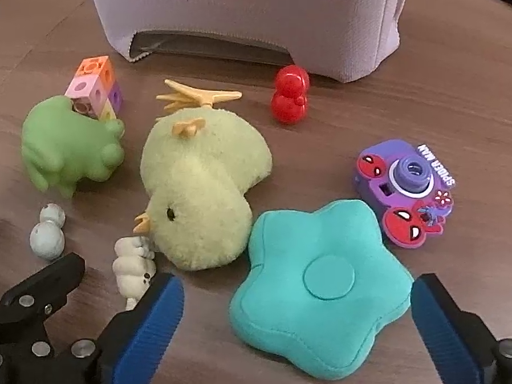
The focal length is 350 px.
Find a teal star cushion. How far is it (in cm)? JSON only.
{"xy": [324, 283], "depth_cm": 13.6}
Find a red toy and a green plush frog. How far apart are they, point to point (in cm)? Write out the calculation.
Red toy: pixel (293, 82), depth ≈ 19.8 cm
Green plush frog: pixel (68, 146), depth ≈ 15.1 cm
Difference across the image ≈ 12.1 cm
Depth difference = 19.8 - 15.1 = 4.7 cm
Total distance = √(difference across the image² + depth difference²) = √(12.1² + 4.7²) = 13.0 cm
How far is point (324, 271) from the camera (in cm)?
13.9
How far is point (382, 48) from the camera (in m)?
0.23
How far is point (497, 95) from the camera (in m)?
0.26
